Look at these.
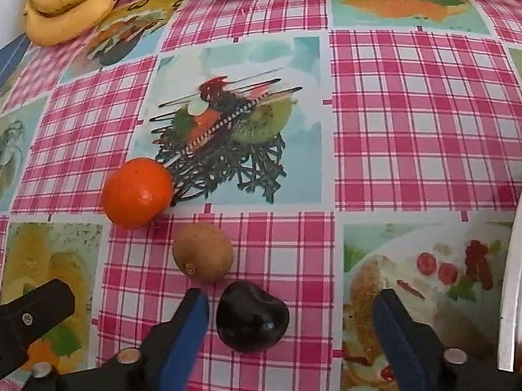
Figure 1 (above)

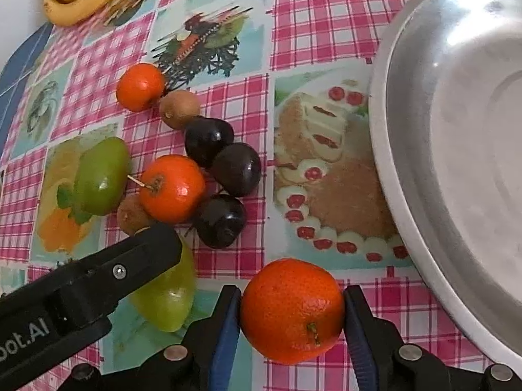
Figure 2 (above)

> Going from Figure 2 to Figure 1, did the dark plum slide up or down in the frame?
down
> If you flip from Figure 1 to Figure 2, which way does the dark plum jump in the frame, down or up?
up
